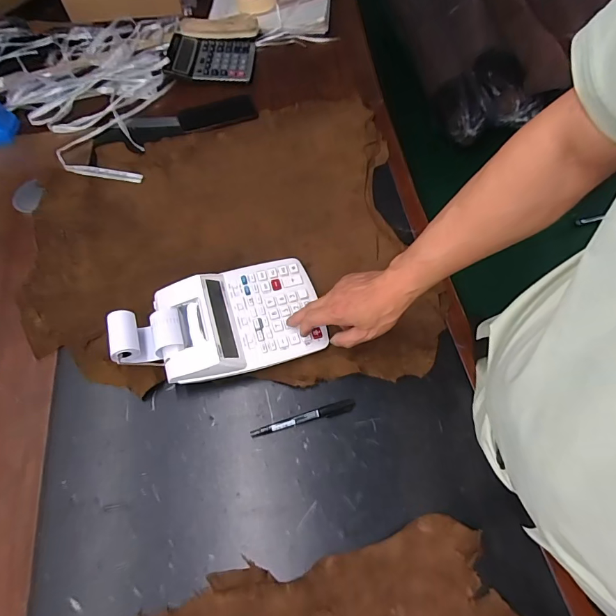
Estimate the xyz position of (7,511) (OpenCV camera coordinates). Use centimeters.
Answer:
(-37.5, 25.4, 49.8)

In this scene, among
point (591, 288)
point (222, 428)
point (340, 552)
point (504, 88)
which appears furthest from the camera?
point (504, 88)

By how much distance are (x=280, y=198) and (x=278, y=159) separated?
0.116m

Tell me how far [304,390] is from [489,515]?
0.896ft

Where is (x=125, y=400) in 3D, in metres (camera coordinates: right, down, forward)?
(-0.252, 0.127, 0.550)

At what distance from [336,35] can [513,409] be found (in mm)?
1000

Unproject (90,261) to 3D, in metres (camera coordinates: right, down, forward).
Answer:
(-0.360, -0.077, 0.661)

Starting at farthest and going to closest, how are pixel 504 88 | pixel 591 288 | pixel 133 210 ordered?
pixel 504 88 > pixel 133 210 > pixel 591 288

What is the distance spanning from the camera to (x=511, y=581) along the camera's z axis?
0.469 metres

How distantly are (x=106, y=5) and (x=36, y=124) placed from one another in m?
0.390

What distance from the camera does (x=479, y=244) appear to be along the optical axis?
1.307 ft

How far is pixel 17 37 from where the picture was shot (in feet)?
3.280

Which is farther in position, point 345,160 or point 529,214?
point 345,160

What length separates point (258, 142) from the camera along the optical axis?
0.803 meters

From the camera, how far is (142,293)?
61.7 cm

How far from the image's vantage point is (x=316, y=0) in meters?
1.059

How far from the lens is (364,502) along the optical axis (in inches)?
19.00

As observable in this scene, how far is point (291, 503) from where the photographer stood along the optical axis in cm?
48.4

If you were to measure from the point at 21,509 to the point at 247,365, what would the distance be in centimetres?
32.7

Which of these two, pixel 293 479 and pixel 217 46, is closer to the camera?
pixel 293 479

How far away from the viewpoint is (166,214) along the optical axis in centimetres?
71.8

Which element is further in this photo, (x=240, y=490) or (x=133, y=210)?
(x=133, y=210)

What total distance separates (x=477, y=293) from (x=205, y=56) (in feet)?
2.682
